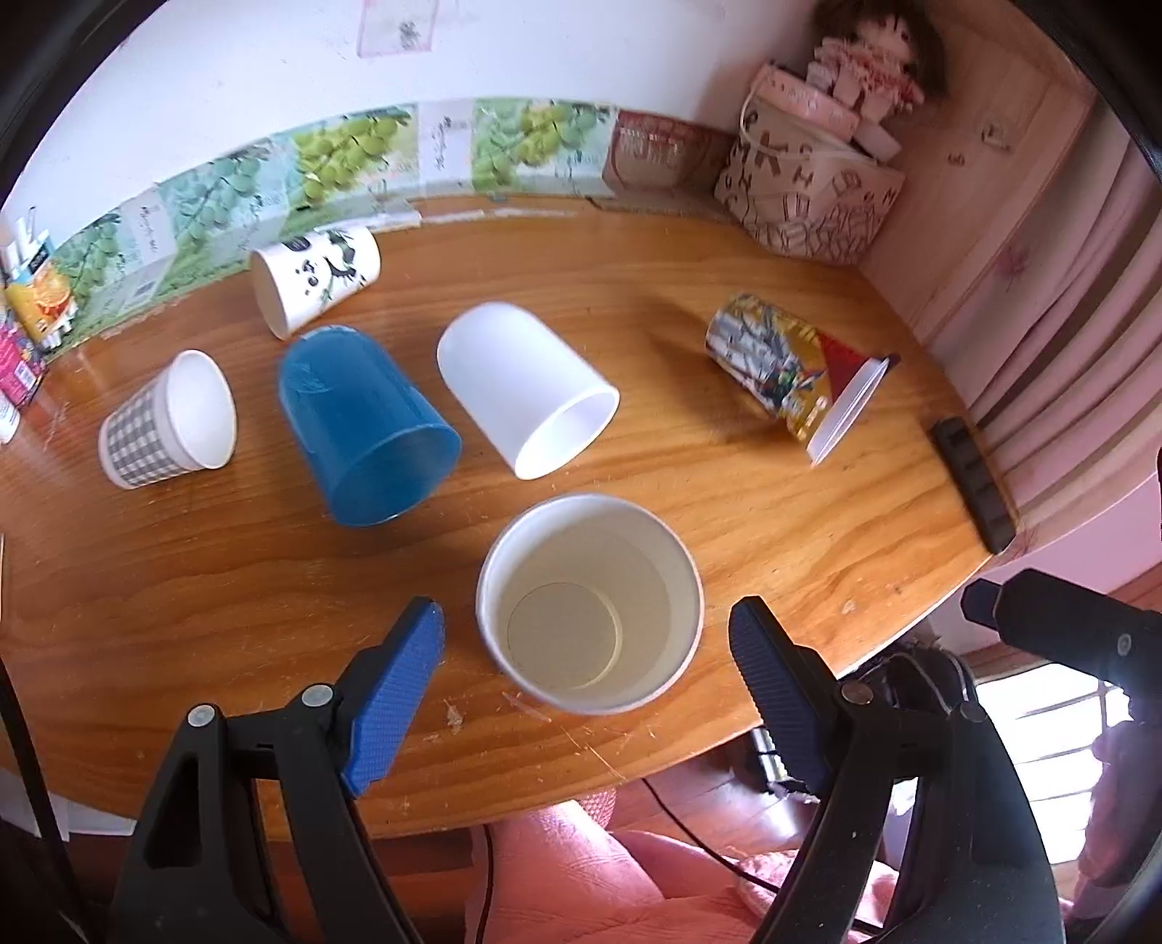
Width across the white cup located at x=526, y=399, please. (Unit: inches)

~2.4 inches

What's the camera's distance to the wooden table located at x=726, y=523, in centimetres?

~25.0 centimetres

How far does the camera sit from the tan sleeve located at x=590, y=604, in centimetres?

~21.0 centimetres

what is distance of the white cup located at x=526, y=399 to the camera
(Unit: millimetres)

~202 millimetres

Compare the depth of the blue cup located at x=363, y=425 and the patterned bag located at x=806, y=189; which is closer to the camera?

the blue cup

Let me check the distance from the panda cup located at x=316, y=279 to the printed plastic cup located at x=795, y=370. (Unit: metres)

~0.311 metres

